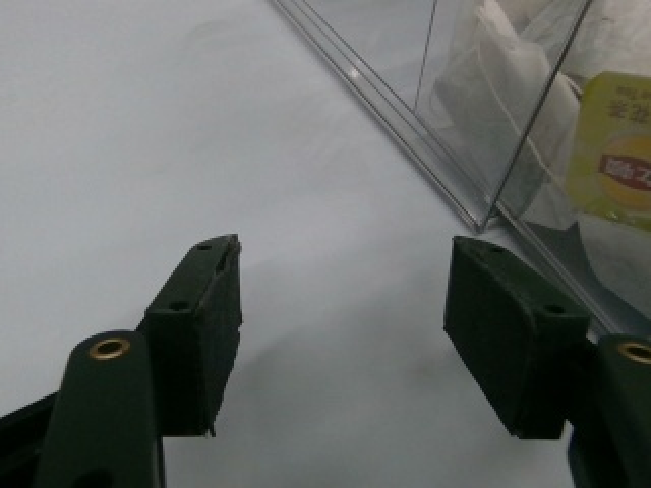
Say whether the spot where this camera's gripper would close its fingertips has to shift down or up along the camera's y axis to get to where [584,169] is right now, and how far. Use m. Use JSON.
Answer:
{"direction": "up", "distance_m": 0.025}

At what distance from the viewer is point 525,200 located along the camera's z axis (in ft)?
0.416

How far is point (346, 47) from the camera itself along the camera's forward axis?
0.200 metres

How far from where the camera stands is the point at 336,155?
0.161 metres

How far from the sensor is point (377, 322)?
0.123 meters

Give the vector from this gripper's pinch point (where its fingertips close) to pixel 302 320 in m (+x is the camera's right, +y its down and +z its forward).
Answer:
(-0.010, 0.014, 0.009)

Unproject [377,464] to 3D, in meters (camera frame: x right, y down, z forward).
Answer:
(0.012, 0.051, 0.102)

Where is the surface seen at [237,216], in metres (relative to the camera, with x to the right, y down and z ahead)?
(-0.029, -0.009, 0.144)

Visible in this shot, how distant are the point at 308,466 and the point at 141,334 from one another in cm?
5.7

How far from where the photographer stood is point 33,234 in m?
0.139

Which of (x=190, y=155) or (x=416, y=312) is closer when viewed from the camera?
(x=416, y=312)

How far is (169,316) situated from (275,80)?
0.147m

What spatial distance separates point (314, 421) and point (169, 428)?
0.046m

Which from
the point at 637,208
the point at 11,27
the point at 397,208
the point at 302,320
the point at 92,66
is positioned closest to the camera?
the point at 637,208

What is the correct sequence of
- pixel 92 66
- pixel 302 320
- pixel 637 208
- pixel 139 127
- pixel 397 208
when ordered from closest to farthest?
pixel 637 208 < pixel 302 320 < pixel 397 208 < pixel 139 127 < pixel 92 66

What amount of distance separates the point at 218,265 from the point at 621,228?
88 millimetres

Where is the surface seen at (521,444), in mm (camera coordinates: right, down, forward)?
(46, 47, 105)

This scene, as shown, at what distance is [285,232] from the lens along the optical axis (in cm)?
14.0

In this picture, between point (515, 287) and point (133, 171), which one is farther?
point (133, 171)

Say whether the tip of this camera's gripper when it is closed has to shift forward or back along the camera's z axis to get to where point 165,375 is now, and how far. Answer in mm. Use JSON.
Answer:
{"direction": "back", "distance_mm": 47}

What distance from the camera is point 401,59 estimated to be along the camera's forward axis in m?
0.195

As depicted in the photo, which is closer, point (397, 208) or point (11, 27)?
point (397, 208)

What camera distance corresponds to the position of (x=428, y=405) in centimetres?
11.0

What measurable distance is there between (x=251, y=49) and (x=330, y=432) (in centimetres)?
16.9

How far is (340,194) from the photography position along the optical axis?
15.0 centimetres

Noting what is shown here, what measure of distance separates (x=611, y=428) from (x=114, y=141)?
171 millimetres

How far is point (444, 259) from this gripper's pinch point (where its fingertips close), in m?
0.039
